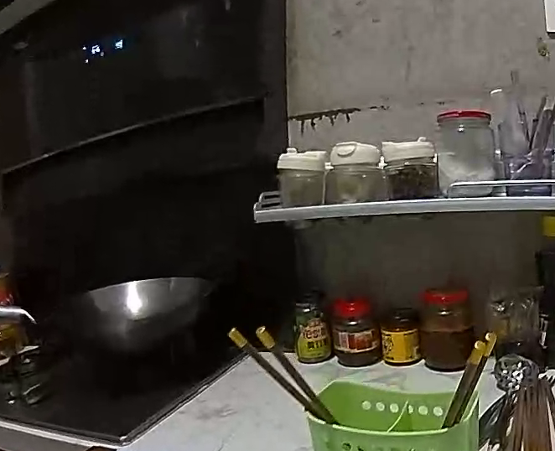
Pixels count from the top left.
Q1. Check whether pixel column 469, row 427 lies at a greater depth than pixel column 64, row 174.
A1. no

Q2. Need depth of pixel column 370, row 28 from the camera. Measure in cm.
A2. 88.9 centimetres

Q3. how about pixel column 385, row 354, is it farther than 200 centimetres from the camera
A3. no

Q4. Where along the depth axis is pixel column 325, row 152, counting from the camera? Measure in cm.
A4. 94.3 centimetres

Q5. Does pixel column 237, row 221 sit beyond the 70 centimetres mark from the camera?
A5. yes

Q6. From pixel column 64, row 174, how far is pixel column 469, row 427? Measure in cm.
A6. 113.3 centimetres

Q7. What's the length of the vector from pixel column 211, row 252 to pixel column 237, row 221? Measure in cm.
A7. 9.1 centimetres

